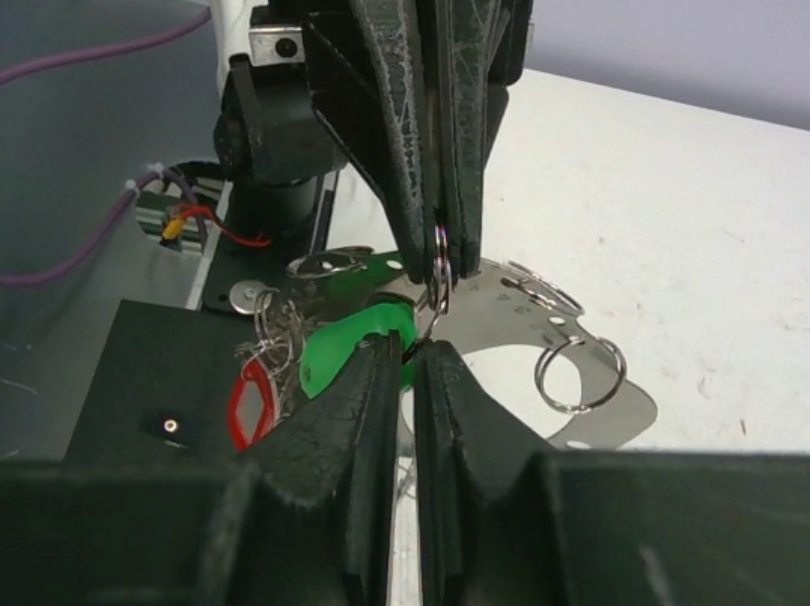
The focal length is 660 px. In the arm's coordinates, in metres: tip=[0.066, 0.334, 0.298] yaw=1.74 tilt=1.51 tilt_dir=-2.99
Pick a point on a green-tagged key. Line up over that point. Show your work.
Green-tagged key: at (386, 318)
Going straight down, the gripper lands at: (406, 352)
Error right in the picture ~ -0.006 m
Error up in the picture ~ 0.003 m
Picture right, in the arm's axes = (cos(yaw), sin(yaw)) = (cos(1.74), sin(1.74)) = (-0.168, 0.986)
Picture up, in the arm's axes = (-sin(yaw), cos(yaw)) = (-0.986, -0.168)
Move = error right * picture right + error up * picture up = -0.006 * (-0.168, 0.986) + 0.003 * (-0.986, -0.168) = (-0.002, -0.006) m
Goal = tip + move = (0.066, 0.334) + (-0.002, -0.006) = (0.064, 0.328) m
Length of the move = sqrt((-0.002)**2 + (-0.006)**2) = 0.006 m
Already lined up (within 0.02 m)? 0.006 < 0.02, so yes
